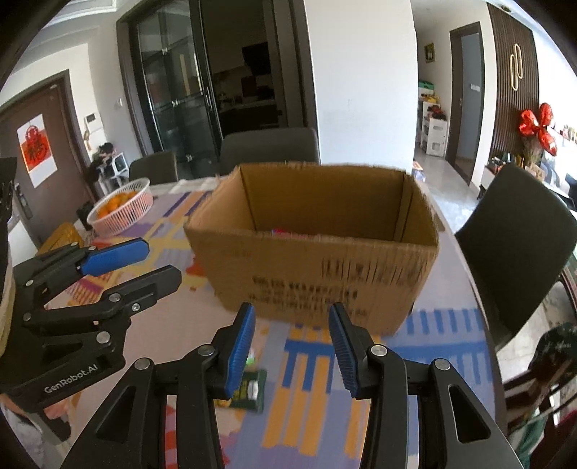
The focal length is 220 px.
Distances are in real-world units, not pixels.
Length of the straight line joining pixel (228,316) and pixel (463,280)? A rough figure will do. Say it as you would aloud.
three hundred sixty-eight millimetres

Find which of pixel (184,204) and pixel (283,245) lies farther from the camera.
pixel (184,204)

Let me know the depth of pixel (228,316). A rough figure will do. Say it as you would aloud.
two hundred ninety-one millimetres

